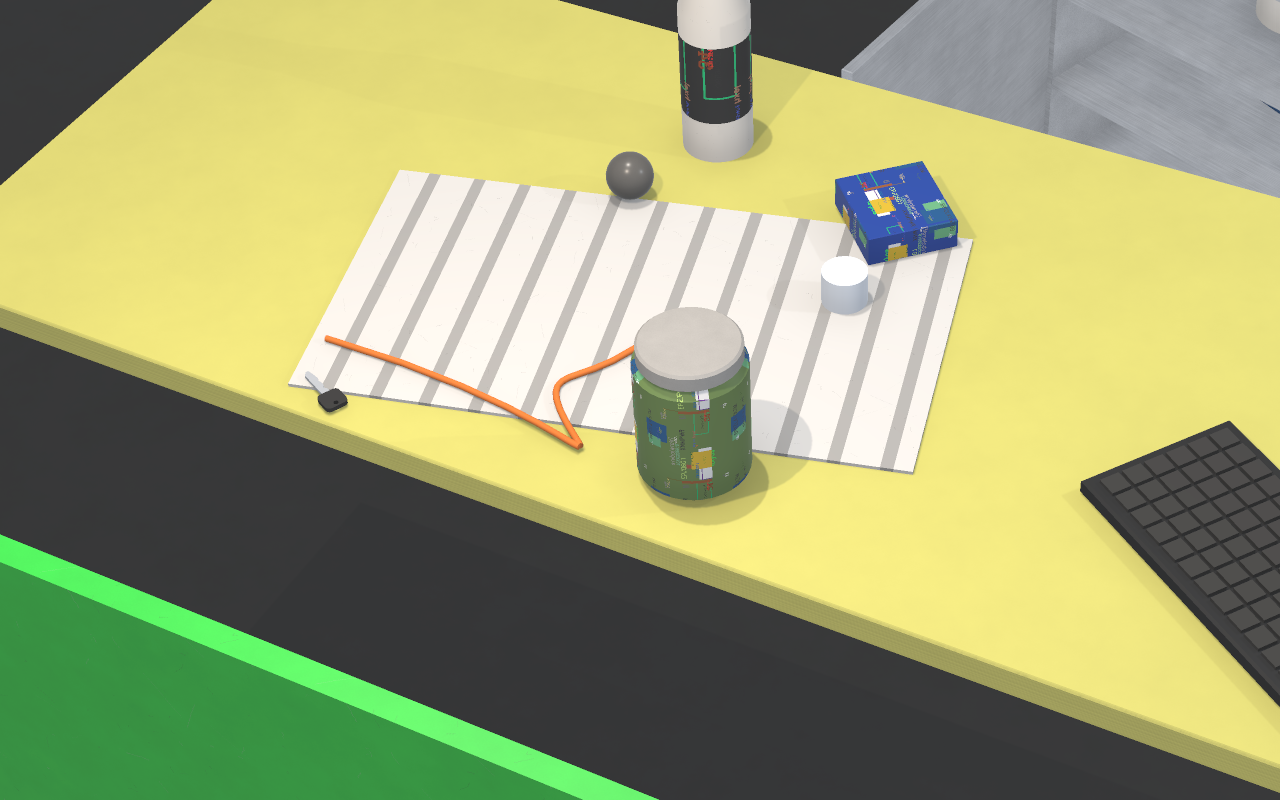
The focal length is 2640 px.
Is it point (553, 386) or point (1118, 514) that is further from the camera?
point (553, 386)

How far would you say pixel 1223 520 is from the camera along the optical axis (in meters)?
1.862

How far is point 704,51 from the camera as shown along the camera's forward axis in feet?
7.053

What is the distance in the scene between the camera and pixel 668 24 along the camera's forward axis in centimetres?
401.6

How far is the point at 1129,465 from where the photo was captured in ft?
6.273

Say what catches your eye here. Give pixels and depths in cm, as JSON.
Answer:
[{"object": "box", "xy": [896, 213], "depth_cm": 211.4}]

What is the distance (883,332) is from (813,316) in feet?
0.189

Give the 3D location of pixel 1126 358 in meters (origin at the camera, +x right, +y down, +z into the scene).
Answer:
(0.372, -0.032, 2.018)

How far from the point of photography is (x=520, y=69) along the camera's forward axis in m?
2.338

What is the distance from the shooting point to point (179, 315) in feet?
6.922

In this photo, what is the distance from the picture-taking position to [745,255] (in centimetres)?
212.7

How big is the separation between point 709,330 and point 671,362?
43 mm

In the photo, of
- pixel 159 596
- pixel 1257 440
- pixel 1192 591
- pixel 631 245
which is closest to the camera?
pixel 1192 591

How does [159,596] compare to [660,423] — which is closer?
[660,423]

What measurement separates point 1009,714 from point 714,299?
1.051 m

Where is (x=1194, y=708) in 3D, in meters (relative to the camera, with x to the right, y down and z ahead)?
(0.369, 0.205, 1.759)

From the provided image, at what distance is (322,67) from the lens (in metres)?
2.354

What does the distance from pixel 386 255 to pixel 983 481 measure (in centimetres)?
53.8
